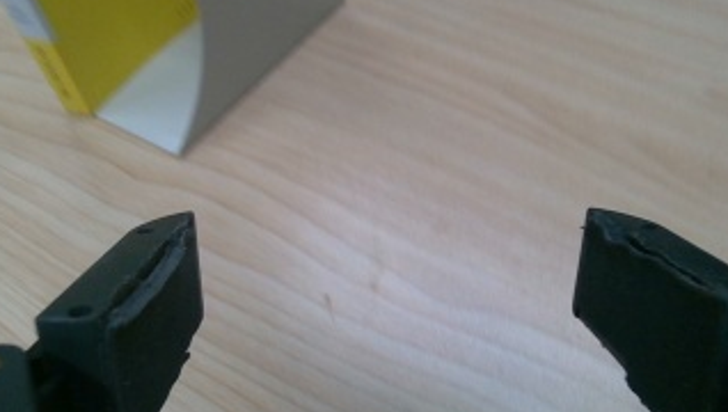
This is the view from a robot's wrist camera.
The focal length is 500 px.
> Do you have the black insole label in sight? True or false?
False.
